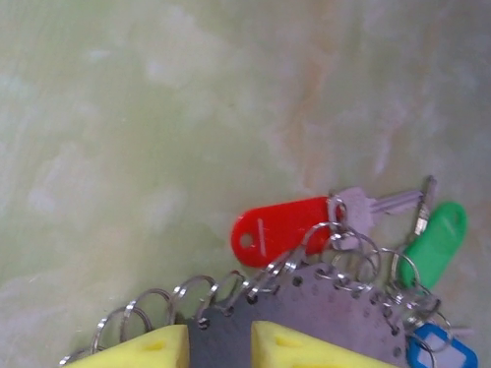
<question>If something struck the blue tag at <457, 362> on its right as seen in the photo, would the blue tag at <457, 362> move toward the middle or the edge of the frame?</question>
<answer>the middle</answer>
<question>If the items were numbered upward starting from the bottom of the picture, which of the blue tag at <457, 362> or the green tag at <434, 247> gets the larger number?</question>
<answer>the green tag</answer>
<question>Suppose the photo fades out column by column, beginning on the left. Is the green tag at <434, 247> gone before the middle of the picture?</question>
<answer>no</answer>
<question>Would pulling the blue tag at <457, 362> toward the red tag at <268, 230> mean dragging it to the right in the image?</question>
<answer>no</answer>
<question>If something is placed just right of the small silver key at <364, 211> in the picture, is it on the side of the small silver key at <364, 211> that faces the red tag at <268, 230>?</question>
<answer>no</answer>
